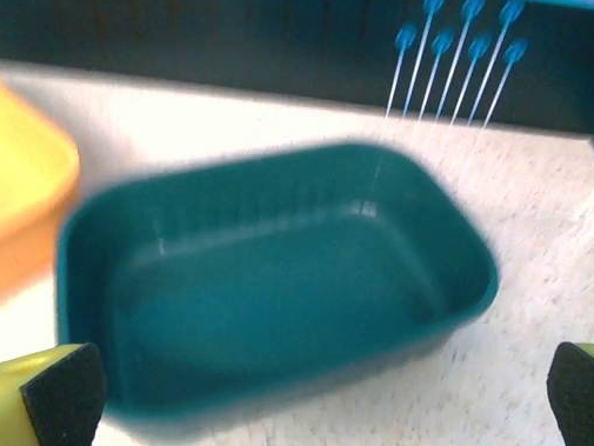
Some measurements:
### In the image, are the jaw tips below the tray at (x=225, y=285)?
yes

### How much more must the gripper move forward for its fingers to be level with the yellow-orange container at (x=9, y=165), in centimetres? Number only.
28.6

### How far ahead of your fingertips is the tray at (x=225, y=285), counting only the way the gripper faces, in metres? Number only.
0.192

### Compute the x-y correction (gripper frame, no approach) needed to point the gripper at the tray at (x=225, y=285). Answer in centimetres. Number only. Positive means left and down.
(6.8, 12.5)

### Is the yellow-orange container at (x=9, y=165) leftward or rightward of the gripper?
left

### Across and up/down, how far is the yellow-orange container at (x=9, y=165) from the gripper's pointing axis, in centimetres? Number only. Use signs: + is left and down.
(26.3, 7.4)

